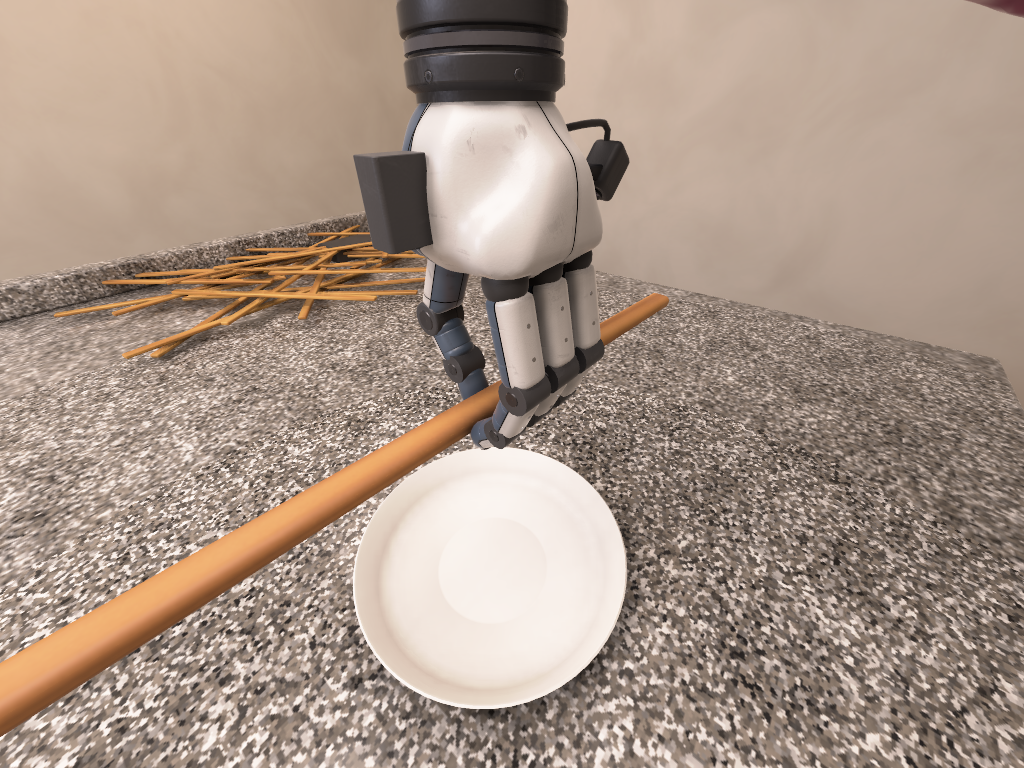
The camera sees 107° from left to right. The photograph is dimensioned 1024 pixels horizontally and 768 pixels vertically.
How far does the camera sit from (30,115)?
125.7 cm

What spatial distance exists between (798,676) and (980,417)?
0.59 metres

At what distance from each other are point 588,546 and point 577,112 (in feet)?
6.55

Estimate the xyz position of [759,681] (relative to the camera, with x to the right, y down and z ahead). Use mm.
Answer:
(209, 252, 319)

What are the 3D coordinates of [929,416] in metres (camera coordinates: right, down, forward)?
(0.656, 0.051, 0.593)

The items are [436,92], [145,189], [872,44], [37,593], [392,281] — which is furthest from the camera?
[145,189]

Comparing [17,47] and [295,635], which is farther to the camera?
[17,47]

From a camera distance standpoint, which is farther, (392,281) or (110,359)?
(392,281)

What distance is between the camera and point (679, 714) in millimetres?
302

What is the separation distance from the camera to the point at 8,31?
1.17 meters

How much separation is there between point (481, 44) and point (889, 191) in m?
1.81

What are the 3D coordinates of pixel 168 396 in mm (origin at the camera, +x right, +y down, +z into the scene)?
(-600, 22, 659)

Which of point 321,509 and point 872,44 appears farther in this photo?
point 872,44

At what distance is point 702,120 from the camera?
1.49 metres

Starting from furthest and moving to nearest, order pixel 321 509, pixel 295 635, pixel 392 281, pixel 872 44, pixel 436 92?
pixel 872 44 → pixel 392 281 → pixel 295 635 → pixel 321 509 → pixel 436 92

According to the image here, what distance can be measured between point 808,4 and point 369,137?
1.99 m

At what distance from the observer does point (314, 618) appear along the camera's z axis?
0.36 m

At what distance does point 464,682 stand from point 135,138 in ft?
7.13

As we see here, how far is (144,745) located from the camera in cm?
29.1

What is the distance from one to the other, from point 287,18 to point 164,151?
2.667 feet

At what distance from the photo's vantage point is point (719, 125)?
1.47m

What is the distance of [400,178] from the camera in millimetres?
127

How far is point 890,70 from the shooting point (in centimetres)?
115.7
